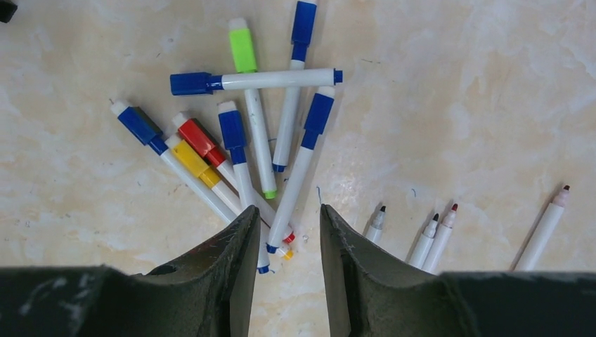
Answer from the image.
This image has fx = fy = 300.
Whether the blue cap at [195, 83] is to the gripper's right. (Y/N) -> N
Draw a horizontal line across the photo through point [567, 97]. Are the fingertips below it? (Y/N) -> Y
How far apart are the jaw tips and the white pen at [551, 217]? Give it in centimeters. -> 19.7
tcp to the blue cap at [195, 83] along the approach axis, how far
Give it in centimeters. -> 7.7
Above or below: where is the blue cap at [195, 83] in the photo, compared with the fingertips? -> above
